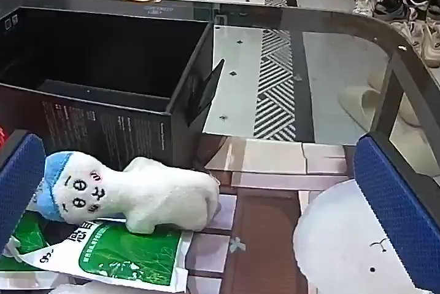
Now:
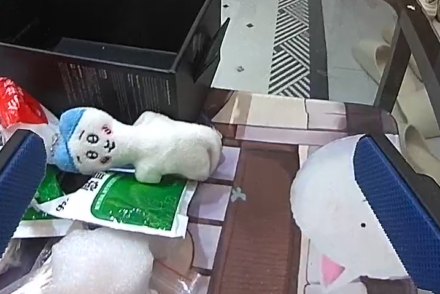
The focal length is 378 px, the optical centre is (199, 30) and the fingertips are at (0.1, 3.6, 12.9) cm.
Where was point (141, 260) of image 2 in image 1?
out of view
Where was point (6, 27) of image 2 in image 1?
out of view
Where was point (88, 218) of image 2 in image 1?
[76, 271]
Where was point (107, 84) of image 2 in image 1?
[95, 127]
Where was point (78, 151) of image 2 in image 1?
[64, 198]
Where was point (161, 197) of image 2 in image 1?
[156, 248]
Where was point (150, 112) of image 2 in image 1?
[142, 157]
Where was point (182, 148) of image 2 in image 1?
[178, 196]
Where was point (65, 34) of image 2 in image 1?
[49, 75]
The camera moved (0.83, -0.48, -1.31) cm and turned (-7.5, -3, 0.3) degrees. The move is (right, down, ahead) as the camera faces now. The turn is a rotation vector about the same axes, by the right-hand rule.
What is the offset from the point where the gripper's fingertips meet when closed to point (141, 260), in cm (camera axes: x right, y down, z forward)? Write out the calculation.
Match in image 1: out of view, so can't triangulate
Depth ≈ 14.3 cm
Right of the camera ≈ -2.6 cm
Down from the camera ≈ 10.1 cm
Offset = (right, down, depth) - fingertips = (-2.6, 10.1, 14.3) - (0.1, 3.6, 12.9) = (-2.7, 6.5, 1.4) cm
If I closed now, would that point be between the fingertips? no
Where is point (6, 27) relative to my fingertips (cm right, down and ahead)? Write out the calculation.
Match in image 1: out of view, so can't triangulate
Depth ≈ 28.3 cm
Right of the camera ≈ -16.0 cm
Down from the camera ≈ -0.2 cm
Offset = (right, down, depth) - fingertips = (-16.0, -0.2, 28.3) - (0.1, 3.6, 12.9) = (-16.1, -3.8, 15.4) cm
If I closed now, would that point be between the fingertips? no
